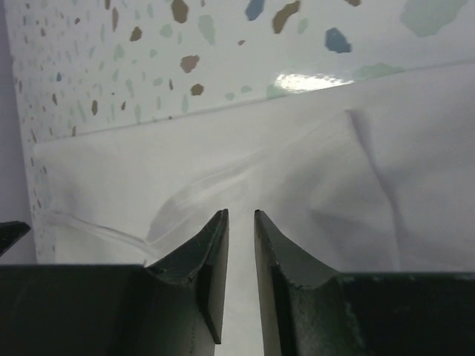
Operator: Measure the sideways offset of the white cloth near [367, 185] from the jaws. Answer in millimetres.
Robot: 61 millimetres right
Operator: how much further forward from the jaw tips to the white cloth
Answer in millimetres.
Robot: 8 millimetres
